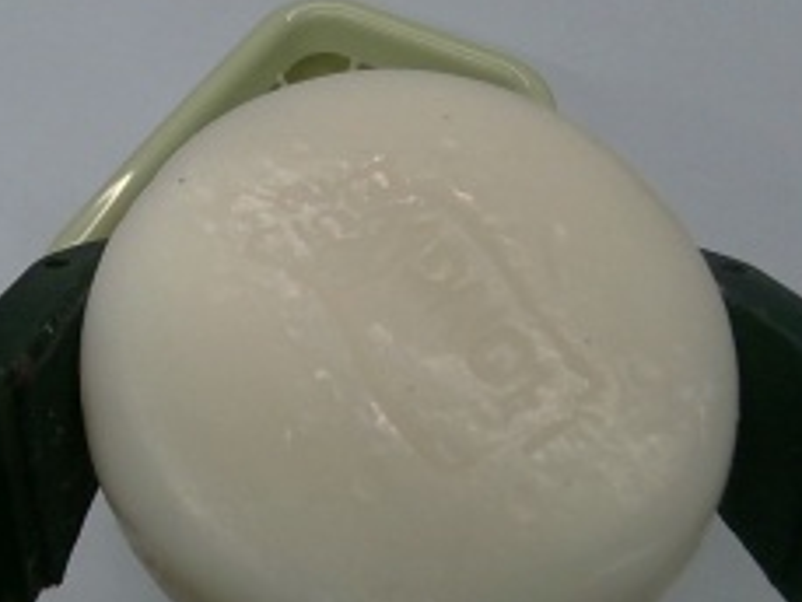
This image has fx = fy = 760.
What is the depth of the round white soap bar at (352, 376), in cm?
7.2
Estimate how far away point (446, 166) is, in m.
0.077
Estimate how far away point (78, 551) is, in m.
0.167
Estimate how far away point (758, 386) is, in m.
0.078
